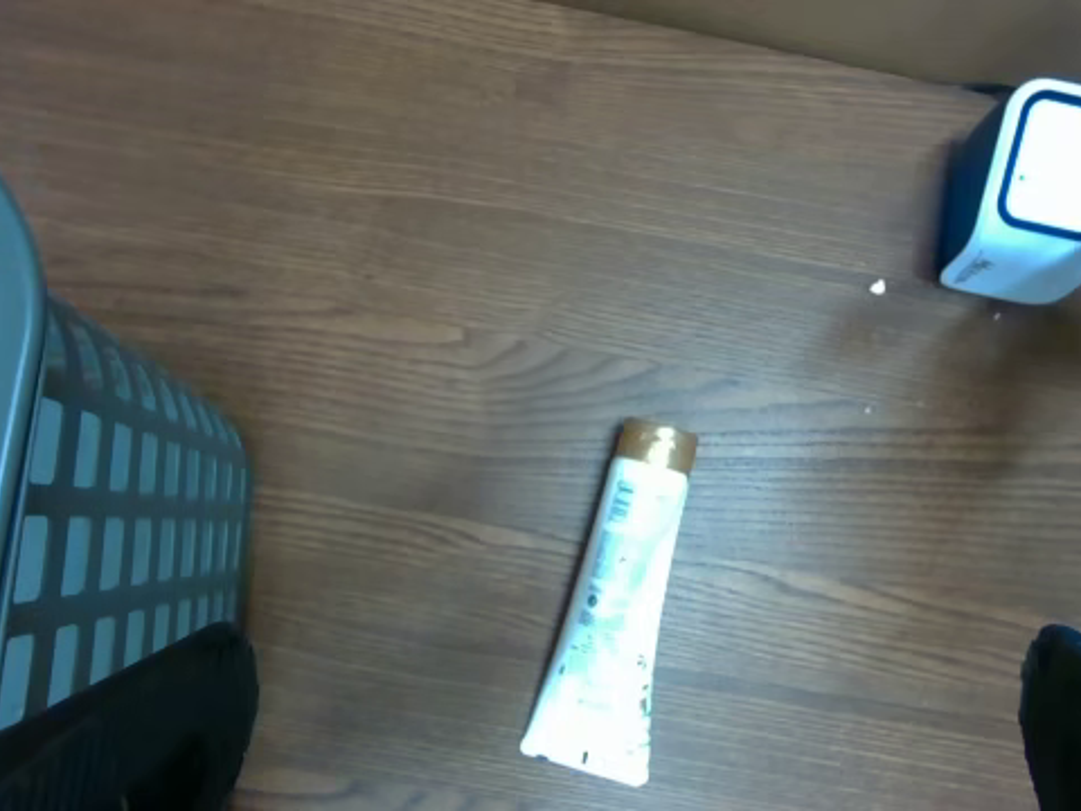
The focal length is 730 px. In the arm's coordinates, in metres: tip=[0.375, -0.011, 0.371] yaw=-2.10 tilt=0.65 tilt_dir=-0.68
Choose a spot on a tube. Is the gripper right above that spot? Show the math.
Tube: pixel (586, 733)
Where the gripper would land: (556, 573)
Offset right in the picture ≈ 0.019 m
Offset up in the picture ≈ -0.092 m
Picture right, in the arm's axes = (cos(yaw), sin(yaw)) = (cos(-2.10), sin(-2.10)) = (-0.505, -0.863)
Picture up, in the arm's axes = (-sin(yaw), cos(yaw)) = (0.863, -0.505)
Move = offset right · picture right + offset up · picture up = 0.019 · (-0.505, -0.863) + (-0.092) · (0.863, -0.505) = (-0.089, 0.030) m
New position = tip + move = (0.375, -0.011) + (-0.089, 0.030) = (0.286, 0.019) m
Length of the move = √((-0.089)² + 0.030²) = 0.094 m
Lined up (within 0.02 m)? 0.094 ≥ 0.02, so no
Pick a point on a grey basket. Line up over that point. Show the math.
Grey basket: pixel (75, 462)
Where the gripper would land: (556, 573)
Offset right in the picture ≈ -0.165 m
Offset up in the picture ≈ 0.041 m
Picture right, in the arm's axes = (cos(yaw), sin(yaw)) = (cos(-2.10), sin(-2.10)) = (-0.505, -0.863)
Picture up, in the arm's axes = (-sin(yaw), cos(yaw)) = (0.863, -0.505)
Move = offset right · picture right + offset up · picture up = -0.165 · (-0.505, -0.863) + 0.041 · (0.863, -0.505) = (0.119, 0.122) m
New position = tip + move = (0.375, -0.011) + (0.119, 0.122) = (0.494, 0.111) m
Length of the move = √(0.119² + 0.122²) = 0.170 m
Lined up before the move (within 0.02 m)? 0.170 ≥ 0.02, so no
